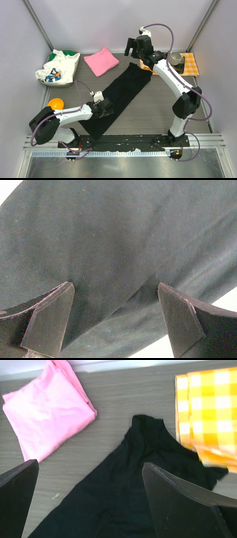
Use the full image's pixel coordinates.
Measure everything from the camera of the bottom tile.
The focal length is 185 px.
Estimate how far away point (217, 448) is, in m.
0.36
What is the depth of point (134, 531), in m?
0.38
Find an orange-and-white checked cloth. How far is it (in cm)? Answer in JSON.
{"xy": [212, 401], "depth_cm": 37.3}
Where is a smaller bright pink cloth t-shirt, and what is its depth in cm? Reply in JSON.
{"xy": [47, 410], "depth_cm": 47.4}
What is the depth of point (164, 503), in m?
0.10
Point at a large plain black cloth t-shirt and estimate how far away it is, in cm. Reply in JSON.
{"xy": [129, 509], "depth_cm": 38.8}
